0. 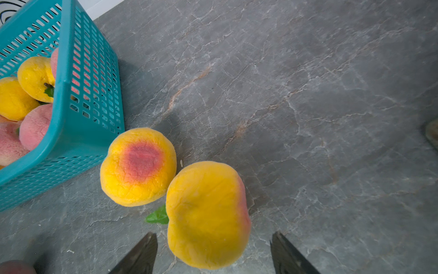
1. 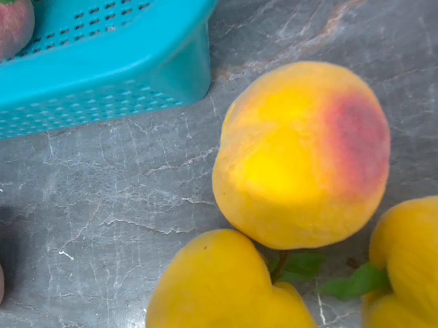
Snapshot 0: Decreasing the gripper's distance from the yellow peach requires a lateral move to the left.
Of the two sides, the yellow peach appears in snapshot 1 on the right.
